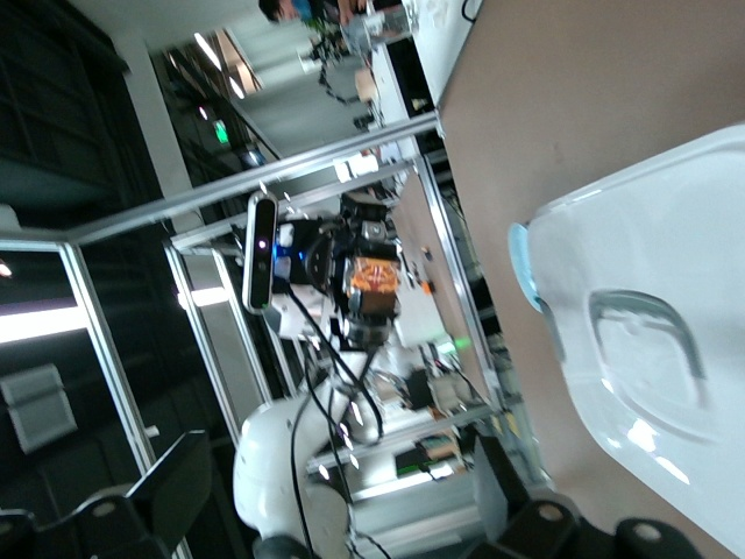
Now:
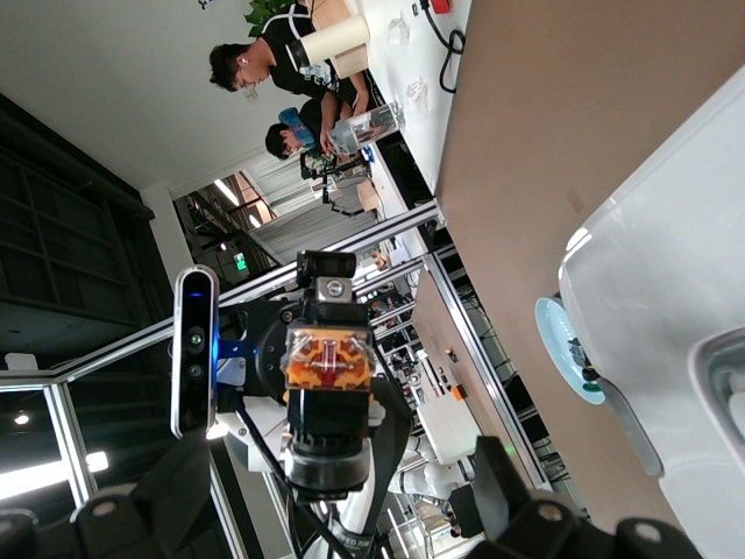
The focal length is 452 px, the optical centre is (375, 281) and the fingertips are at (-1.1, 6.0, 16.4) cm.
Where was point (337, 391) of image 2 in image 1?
[379, 293]
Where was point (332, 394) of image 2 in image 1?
[375, 294]
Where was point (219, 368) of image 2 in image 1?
[275, 264]
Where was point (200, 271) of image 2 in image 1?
[267, 199]
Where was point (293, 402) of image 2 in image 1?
[354, 296]
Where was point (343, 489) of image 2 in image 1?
[373, 345]
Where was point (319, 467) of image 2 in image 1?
[363, 332]
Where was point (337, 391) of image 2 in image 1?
[379, 293]
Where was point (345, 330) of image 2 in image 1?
[386, 260]
